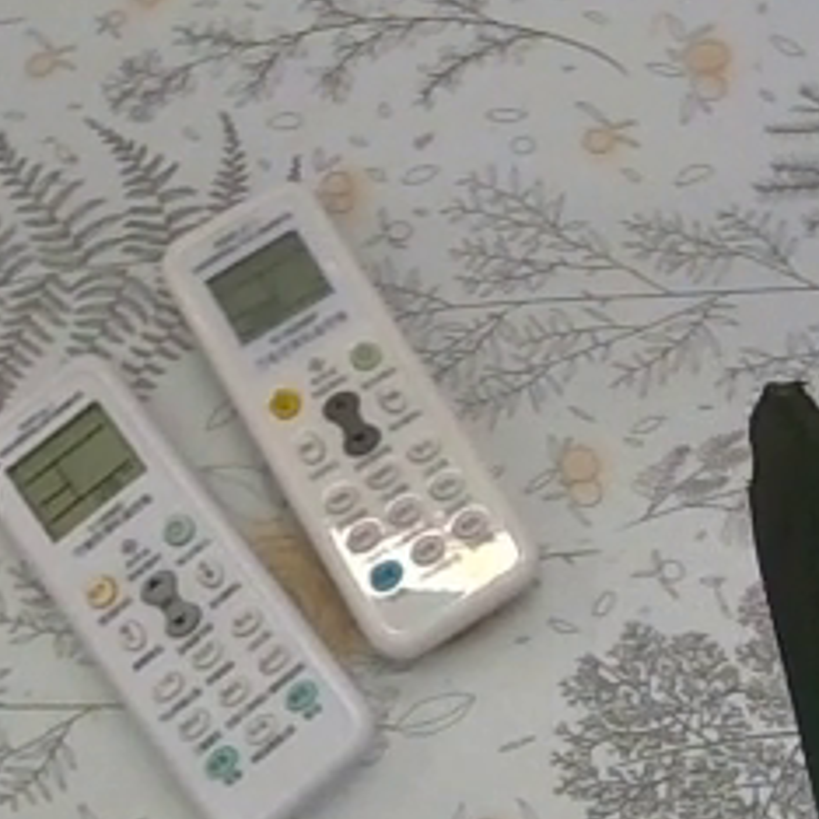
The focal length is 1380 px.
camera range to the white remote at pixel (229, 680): 13.5 inches
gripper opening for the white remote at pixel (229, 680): 1.9 inches
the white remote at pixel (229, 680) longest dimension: 5.1 inches
